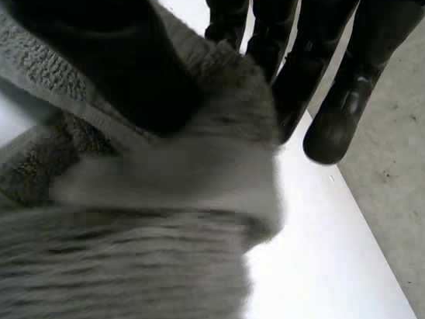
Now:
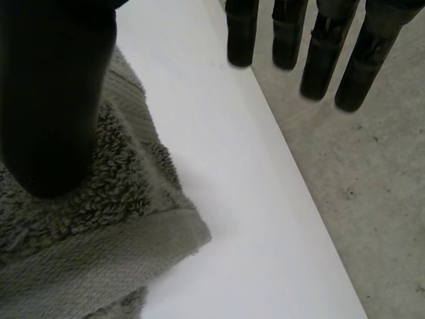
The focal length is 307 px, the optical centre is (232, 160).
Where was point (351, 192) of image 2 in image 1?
[388, 175]
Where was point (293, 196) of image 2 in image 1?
[327, 181]
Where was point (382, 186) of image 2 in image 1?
[422, 167]
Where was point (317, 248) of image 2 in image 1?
[355, 233]
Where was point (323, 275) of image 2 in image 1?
[362, 261]
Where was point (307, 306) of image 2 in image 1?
[348, 292]
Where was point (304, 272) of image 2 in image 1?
[343, 257]
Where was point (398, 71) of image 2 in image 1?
out of view
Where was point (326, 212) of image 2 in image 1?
[362, 196]
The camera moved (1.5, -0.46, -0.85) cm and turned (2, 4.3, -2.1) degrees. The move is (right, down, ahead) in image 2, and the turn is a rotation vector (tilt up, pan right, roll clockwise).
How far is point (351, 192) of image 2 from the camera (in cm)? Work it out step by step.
Match in image 1: (388, 175)
Lens distortion: small
Corrected for the turn = (388, 175) rotated by (-2, -4.3, 2.1) degrees = (360, 190)
Parallax in x = 360 - 351 = 9 px, too small to triangulate
Depth by eye ≈ 61.2 cm
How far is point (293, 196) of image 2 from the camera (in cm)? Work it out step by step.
Match in image 1: (327, 181)
Lens distortion: small
Corrected for the turn = (327, 181) rotated by (-2, -4.3, 2.1) degrees = (302, 194)
Parallax in x = 302 - 293 = 9 px, too small to triangulate
Depth by eye ≈ 55.3 cm
